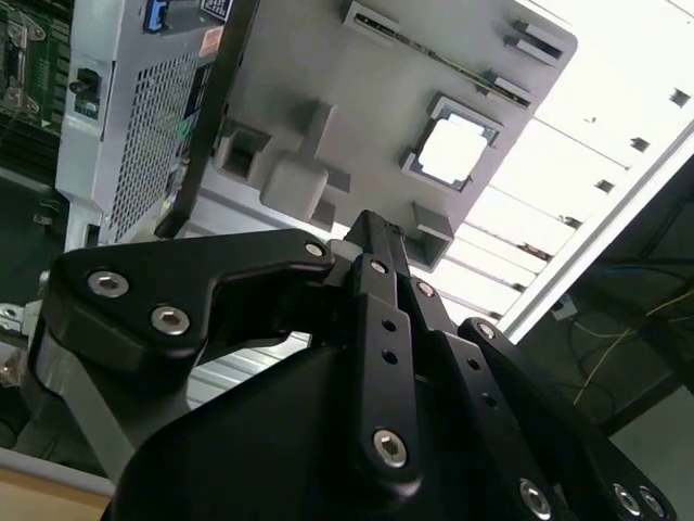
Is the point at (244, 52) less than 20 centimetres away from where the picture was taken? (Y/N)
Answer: N
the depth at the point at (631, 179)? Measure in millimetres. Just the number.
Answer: 358
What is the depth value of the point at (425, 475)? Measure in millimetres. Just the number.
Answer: 68
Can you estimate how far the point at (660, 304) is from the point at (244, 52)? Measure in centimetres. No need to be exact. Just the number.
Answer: 159
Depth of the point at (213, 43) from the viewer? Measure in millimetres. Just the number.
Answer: 285
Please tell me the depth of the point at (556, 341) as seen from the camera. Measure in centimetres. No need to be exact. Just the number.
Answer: 152
